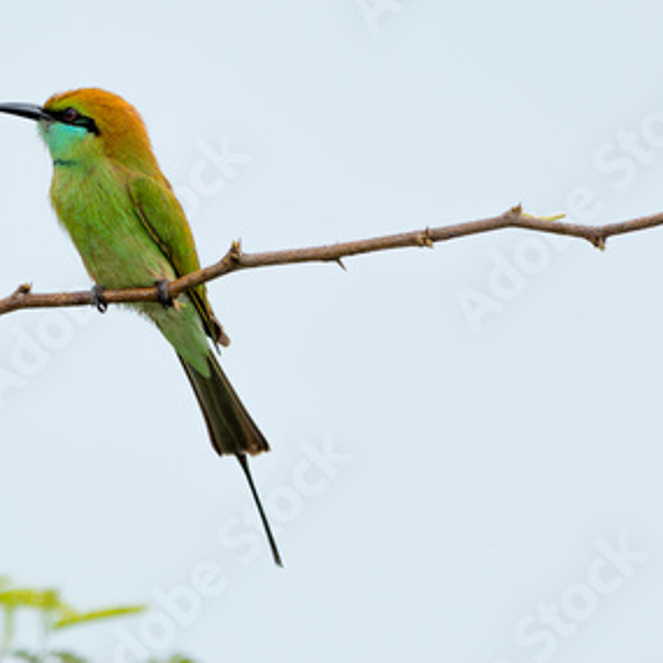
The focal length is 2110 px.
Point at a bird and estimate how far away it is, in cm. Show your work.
Location: (140, 247)
Endpoints: (61, 94), (280, 564)
Apparent span = √((280 − 61)² + (564 − 94)²) = 519 px
Physical span ≈ 20.5 cm
Depth = focal length × physical span ÷ apparent span = 2110 × 20.5 ÷ 519 = 83.3 cm
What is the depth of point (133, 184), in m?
0.838
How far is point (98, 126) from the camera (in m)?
0.844
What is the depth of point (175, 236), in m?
0.834
